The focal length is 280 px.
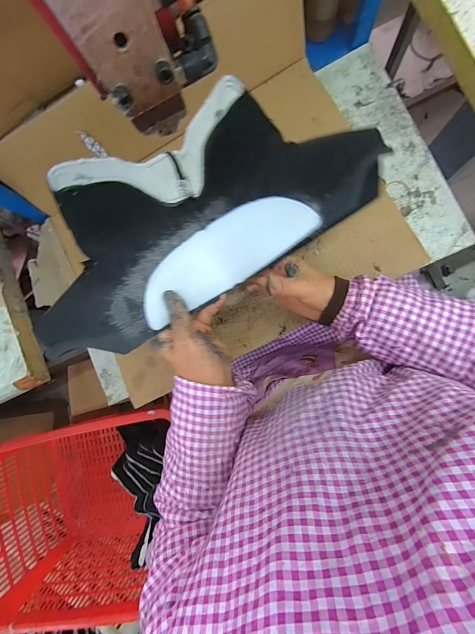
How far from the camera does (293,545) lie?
17.7 centimetres

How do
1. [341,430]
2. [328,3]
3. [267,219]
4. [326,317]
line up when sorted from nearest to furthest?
1. [341,430]
2. [267,219]
3. [326,317]
4. [328,3]

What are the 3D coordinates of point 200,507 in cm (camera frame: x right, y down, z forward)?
(-4.1, 20.9, 30.5)

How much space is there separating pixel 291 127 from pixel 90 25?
42.3 cm

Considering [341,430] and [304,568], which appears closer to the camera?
[304,568]

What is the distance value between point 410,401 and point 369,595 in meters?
0.162

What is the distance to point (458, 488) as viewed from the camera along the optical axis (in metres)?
0.162

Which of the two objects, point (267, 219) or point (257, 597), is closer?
point (257, 597)

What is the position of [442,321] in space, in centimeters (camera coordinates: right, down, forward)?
(21.3, 0.5, 29.0)

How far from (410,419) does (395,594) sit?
0.133m

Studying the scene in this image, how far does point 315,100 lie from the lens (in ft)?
1.483

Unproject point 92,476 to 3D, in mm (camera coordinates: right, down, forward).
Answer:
(-463, 507, 888)

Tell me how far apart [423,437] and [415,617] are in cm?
11.5

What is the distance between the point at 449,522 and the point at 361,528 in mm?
49

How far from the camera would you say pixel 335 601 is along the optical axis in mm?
145

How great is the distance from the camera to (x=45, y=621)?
0.732m

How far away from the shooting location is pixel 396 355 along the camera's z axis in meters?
0.315

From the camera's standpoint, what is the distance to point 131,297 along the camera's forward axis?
297mm

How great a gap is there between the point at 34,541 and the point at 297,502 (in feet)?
3.214

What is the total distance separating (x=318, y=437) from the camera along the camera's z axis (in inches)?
9.67

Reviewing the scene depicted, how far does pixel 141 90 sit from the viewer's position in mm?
142

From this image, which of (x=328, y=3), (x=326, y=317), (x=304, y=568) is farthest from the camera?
(x=328, y=3)

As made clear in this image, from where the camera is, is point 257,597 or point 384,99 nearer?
point 257,597
